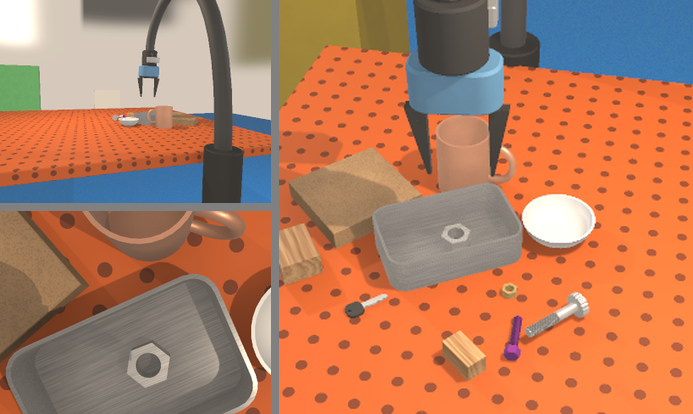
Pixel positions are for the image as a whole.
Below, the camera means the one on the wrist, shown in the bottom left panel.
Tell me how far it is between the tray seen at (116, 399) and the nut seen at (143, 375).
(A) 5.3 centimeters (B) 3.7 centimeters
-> B
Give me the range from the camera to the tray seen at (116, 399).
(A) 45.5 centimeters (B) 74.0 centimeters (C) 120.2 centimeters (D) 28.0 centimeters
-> D
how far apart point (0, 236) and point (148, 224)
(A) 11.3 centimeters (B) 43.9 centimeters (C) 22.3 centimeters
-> A
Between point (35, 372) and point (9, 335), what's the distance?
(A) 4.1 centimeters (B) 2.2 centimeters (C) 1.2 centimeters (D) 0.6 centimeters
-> A
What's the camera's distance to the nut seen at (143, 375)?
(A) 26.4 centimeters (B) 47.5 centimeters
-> A
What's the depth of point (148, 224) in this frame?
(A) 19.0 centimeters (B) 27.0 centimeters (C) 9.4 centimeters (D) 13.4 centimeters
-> B
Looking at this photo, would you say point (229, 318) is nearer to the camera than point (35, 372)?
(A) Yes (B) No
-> A
